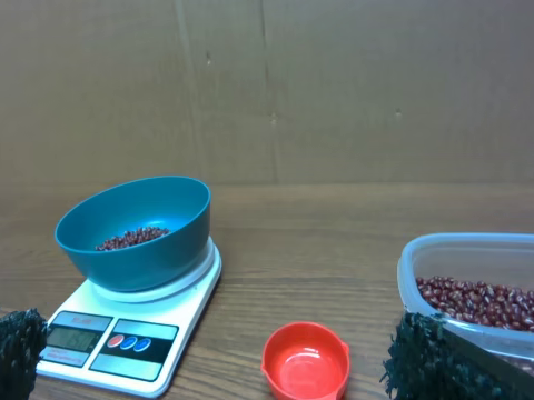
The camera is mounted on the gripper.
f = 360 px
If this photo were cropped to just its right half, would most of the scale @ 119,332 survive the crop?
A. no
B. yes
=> A.
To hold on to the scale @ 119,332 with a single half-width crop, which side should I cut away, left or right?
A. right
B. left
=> A.
